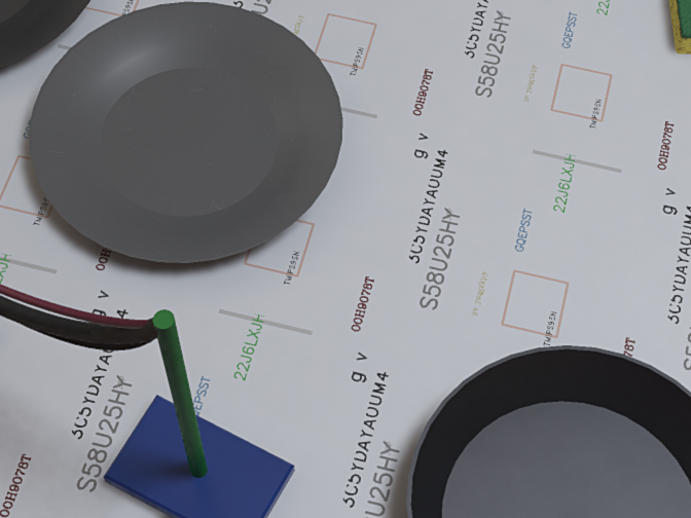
Input: Work out how far the plate at (185, 132) is from the camera's viewpoint.
Output: roughly 116.6 centimetres
Input: Can you tell how far the spot at pixel (116, 119) is from the camera?
Output: roughly 117.1 centimetres
Input: In this picture, how far from the camera is the spot at pixel (43, 96)?
Output: roughly 115.7 centimetres
Input: Tell me the distance between the plate at (185, 132) and the spot at pixel (531, 136).
Output: roughly 28.5 centimetres
Input: What distance is the spot at pixel (531, 136) from the camera at?
Output: roughly 117.3 centimetres
Input: Need depth of the spot at pixel (534, 398) from the camera.
Output: roughly 105.1 centimetres
